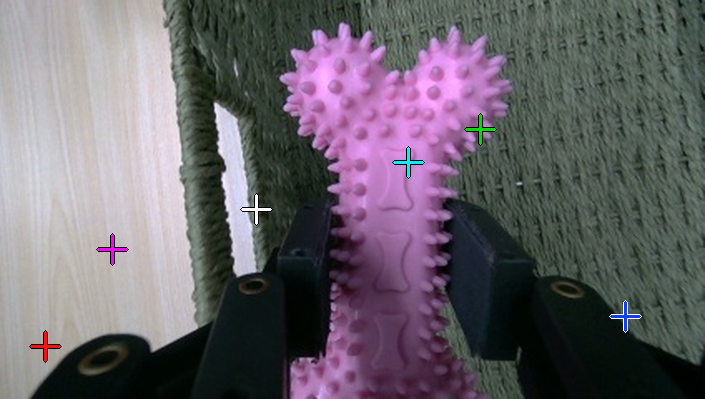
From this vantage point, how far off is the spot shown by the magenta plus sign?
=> The camera is separated from the spot shown by the magenta plus sign by 24.2 cm.
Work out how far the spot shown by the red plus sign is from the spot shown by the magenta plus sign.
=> The Euclidean distance from the spot shown by the red plus sign to the spot shown by the magenta plus sign measures 8.1 cm.
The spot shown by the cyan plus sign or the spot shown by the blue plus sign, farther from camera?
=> Of the spot shown by the cyan plus sign and the spot shown by the blue plus sign, the one sitting further away is the spot shown by the blue plus sign.
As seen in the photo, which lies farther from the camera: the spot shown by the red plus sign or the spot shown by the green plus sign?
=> Measured from the camera, the farther of the spot shown by the red plus sign and the spot shown by the green plus sign is the spot shown by the red plus sign.
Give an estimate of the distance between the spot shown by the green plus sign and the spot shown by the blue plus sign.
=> Taking depth into account, the spot shown by the green plus sign and the spot shown by the blue plus sign are 18.4 cm apart.
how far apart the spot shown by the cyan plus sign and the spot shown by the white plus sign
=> The Euclidean distance from the spot shown by the cyan plus sign to the spot shown by the white plus sign measures 9.2 cm.
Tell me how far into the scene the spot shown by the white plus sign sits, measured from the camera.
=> In camera coordinates, the spot shown by the white plus sign has a depth of 15.1 cm.
